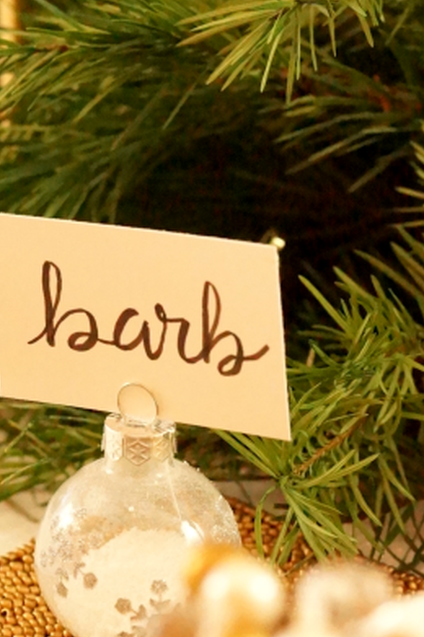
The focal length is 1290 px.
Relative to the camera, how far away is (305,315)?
1.53 ft

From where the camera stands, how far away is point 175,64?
43cm

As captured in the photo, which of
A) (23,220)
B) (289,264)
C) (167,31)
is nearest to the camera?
(23,220)

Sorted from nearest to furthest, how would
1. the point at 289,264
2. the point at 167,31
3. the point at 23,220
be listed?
the point at 23,220 → the point at 167,31 → the point at 289,264

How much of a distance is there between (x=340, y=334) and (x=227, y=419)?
0.06 m

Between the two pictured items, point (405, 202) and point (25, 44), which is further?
point (405, 202)

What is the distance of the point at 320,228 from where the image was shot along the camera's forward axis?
20.1 inches

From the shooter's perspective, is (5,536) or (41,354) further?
(5,536)

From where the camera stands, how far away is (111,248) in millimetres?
334

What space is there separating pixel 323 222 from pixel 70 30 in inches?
5.8

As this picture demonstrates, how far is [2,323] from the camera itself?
1.19ft

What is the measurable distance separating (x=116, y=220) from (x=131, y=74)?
0.08 metres

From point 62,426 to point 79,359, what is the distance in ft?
0.31

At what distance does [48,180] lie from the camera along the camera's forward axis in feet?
1.48

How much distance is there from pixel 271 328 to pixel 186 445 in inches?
5.6

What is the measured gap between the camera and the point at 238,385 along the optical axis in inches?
13.3

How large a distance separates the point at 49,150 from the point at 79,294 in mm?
125

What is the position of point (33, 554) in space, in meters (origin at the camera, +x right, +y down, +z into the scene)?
(-0.06, 0.08, 0.44)

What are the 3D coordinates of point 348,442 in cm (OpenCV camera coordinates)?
(4, 4, 38)

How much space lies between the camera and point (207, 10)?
0.40 meters

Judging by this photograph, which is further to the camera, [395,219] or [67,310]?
[395,219]

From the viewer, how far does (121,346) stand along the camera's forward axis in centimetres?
35

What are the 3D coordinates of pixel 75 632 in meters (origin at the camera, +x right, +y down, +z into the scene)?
(-0.04, 0.09, 0.39)
